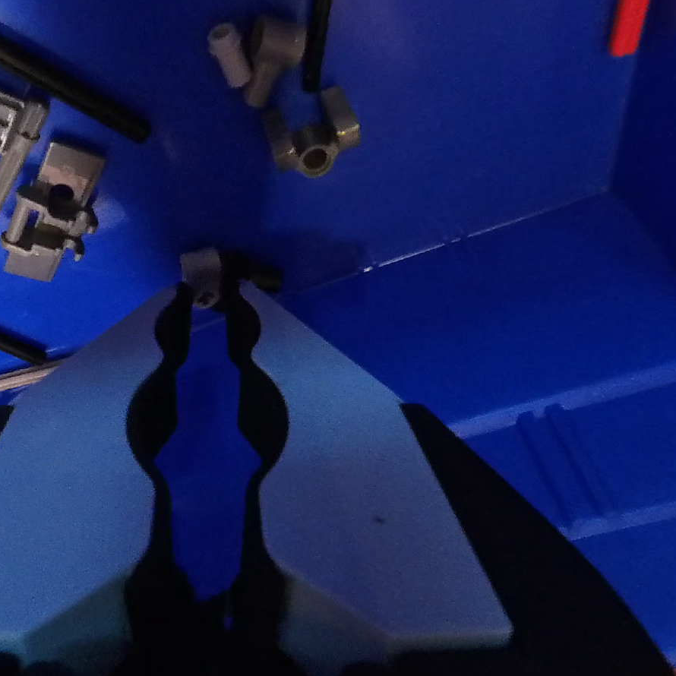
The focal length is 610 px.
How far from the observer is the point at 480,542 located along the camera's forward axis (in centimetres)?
7.8

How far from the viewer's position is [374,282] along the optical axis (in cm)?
16.9

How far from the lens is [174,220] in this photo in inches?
5.46

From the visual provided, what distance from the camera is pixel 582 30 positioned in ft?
0.433

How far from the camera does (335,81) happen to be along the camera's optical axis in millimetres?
124

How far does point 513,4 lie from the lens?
0.404 feet

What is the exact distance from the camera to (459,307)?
162 millimetres

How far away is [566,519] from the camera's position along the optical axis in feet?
0.449

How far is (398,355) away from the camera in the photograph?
158 millimetres

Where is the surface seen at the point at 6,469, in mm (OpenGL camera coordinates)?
(-45, -18, -75)
